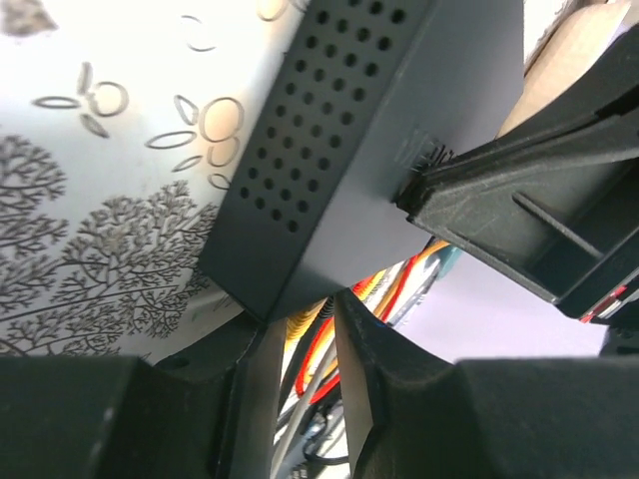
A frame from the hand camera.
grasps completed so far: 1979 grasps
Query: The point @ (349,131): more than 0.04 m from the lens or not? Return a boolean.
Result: True
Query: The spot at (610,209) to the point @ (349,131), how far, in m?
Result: 0.119 m.
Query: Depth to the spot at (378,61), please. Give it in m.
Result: 0.075 m.
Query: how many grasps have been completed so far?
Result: 1979 grasps
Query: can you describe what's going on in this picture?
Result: a close-up, tilted view shows a dark grey box with rows of small holes over a white surface with a floral pattern. red, yellow and black wires run out from beneath it, and dark gripper fingers are at the bottom edge. another black, angular piece comes in from the right and touches the box.
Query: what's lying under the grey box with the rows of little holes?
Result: a patterned cloth and some colourful wires
